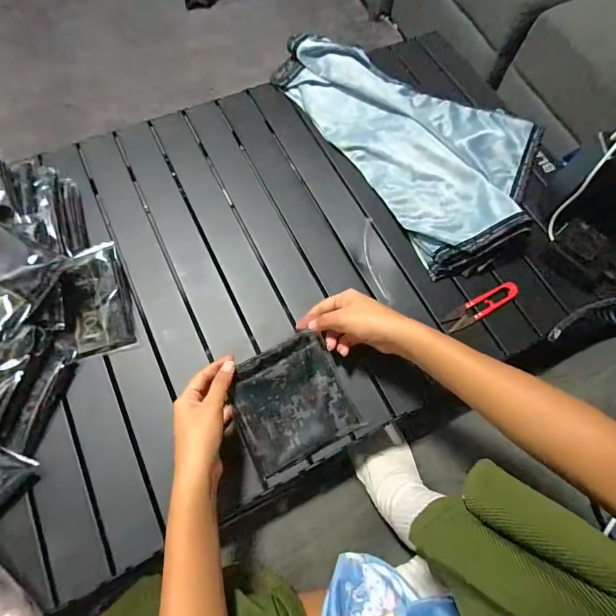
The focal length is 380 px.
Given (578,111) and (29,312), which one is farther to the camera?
(578,111)

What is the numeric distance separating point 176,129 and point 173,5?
3.753 ft

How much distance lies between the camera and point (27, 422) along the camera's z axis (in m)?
0.43

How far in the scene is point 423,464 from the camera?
1.702ft

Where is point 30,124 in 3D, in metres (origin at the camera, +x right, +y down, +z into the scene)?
(-0.907, -0.599, 1.232)

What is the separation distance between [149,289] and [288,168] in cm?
28.2

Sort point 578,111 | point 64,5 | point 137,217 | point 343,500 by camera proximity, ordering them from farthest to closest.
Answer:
1. point 64,5
2. point 578,111
3. point 137,217
4. point 343,500

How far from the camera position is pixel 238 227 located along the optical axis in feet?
1.83

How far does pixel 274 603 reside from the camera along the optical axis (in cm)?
37.2

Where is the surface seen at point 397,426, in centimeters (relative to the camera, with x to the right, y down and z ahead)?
(12.9, 17.2, 54.7)

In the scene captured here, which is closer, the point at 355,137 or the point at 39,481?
the point at 39,481

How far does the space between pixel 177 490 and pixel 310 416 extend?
0.555 feet

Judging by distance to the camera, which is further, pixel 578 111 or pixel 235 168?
pixel 578 111

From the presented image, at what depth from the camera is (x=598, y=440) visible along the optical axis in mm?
284

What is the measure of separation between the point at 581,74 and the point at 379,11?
30.24 inches

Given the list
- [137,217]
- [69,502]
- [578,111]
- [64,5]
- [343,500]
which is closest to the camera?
[69,502]

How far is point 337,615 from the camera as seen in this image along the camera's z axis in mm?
388

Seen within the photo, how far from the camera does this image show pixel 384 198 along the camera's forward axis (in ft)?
1.87

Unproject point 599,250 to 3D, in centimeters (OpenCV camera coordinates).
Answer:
(41.8, -8.3, 54.0)

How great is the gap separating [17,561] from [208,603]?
0.766ft

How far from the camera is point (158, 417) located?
0.45 m

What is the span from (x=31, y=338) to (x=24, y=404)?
0.246ft

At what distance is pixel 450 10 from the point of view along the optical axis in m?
1.10
